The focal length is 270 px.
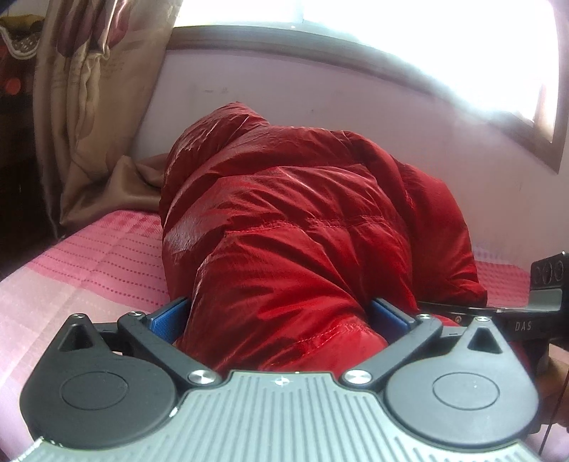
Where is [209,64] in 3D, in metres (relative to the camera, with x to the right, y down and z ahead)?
(-0.210, -0.503, 0.592)

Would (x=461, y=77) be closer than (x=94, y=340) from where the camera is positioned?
No

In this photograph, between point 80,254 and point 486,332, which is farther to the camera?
point 80,254

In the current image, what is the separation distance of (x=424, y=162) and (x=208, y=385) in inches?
30.06

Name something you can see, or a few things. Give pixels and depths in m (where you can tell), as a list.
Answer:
- beige curtain [89, 107]: 0.466 m
- shiny red puffer jacket [302, 227]
- pink checked bedsheet [107, 259]: 0.372 m

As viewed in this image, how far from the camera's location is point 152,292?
1.090ft

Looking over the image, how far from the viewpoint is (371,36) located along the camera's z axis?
53.2cm

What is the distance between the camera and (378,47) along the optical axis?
541 mm

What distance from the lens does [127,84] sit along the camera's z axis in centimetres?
54.9

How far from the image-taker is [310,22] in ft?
1.762

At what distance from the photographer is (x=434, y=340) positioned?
8.2 cm

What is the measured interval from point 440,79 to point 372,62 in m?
0.205

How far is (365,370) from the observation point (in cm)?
6.8

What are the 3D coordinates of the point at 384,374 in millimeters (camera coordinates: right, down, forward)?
(28, 36, 65)

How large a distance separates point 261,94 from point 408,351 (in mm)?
703

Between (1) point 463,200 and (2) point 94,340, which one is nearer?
(2) point 94,340

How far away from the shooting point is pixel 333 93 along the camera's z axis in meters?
0.603

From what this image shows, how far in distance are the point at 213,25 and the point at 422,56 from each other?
23.21 inches
